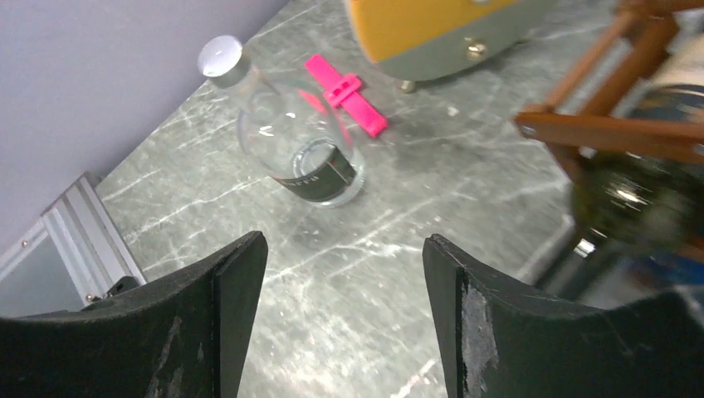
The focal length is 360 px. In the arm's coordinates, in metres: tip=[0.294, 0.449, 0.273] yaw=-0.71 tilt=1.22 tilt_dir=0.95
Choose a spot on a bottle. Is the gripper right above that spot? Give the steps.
Bottle: pixel (291, 133)
Spot straight below the gripper: (411, 293)
Gap right in the picture ≈ -0.083 m
Gap up in the picture ≈ 0.125 m
Picture right, in the arm's axes = (cos(yaw), sin(yaw)) = (cos(-0.71), sin(-0.71)) = (0.758, -0.652)
Picture up, in the arm's axes = (-sin(yaw), cos(yaw)) = (0.652, 0.758)
Move = gap right × picture right + gap up × picture up = -0.083 × (0.758, -0.652) + 0.125 × (0.652, 0.758) = (0.019, 0.149) m
New position = tip + move = (0.294, 0.449) + (0.019, 0.149) = (0.313, 0.598) m
Length of the move = √(0.019² + 0.149²) = 0.150 m
Lined up (within 0.02 m)? 0.150 ≥ 0.02, so no
